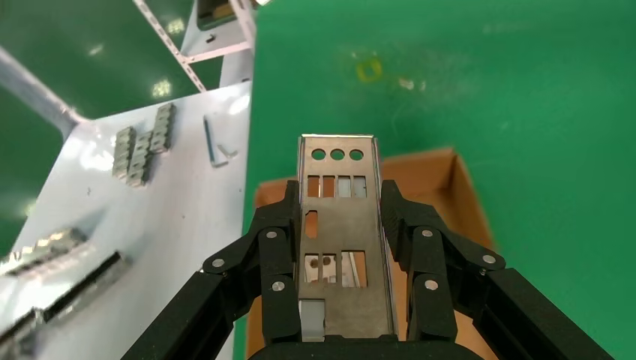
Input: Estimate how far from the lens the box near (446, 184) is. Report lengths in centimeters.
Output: about 30.0 centimeters
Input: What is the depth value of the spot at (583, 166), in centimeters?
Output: about 28.9 centimeters
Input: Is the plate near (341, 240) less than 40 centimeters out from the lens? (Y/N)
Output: Y
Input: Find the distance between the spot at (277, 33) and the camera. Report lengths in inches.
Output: about 19.7 inches
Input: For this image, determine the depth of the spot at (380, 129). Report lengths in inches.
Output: about 14.2 inches
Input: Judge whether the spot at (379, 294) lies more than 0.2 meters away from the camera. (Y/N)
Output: N
